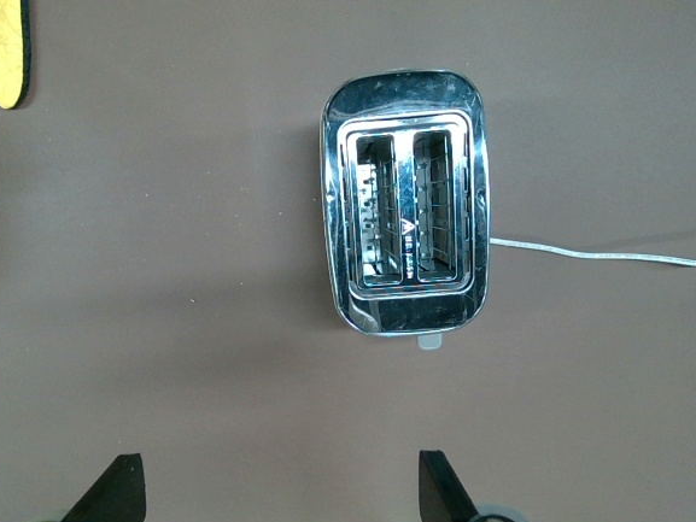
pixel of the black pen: not in the image
